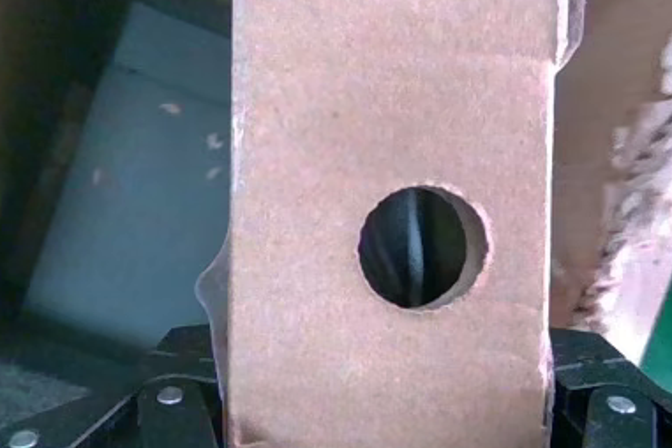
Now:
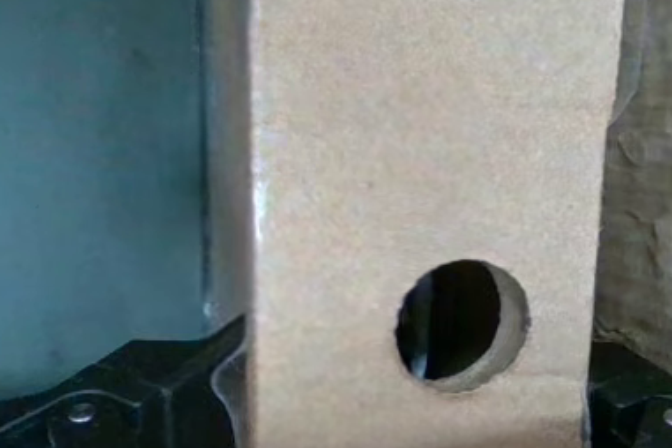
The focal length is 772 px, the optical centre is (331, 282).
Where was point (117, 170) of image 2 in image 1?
hidden
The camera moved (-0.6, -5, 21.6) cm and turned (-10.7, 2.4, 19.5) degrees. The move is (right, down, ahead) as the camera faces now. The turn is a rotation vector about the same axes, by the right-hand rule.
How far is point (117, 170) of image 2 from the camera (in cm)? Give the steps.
Same point in image 1: hidden, so can't triangulate
Depth ≈ 27.2 cm
